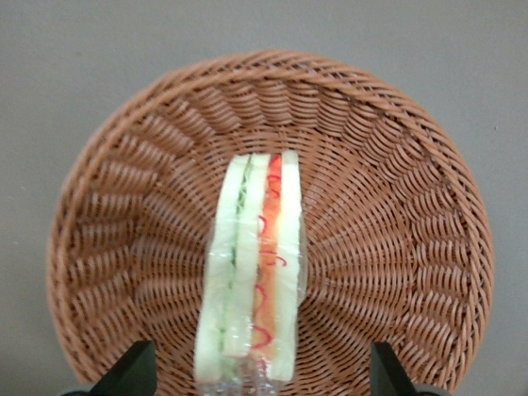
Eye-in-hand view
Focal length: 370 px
left or right to line up w/ the basket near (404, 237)?
=> right
How much do I need to move up or down, in my own frame, to center the gripper on the basket (m)?
=> 0.027 metres up
Tool tip moves 0.06 metres along its heading. Still short of the basket afterwards?
=> yep
How long is a straight line from the fingertips to the sandwich (m)?
=> approx. 0.032 metres
